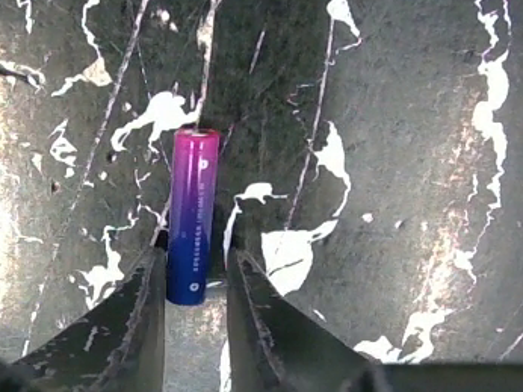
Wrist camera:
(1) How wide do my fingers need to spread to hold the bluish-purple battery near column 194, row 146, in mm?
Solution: Probably around 10 mm.
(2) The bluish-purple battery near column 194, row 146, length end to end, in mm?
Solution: Looks like 44 mm.
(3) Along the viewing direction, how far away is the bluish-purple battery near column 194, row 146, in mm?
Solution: About 135 mm.
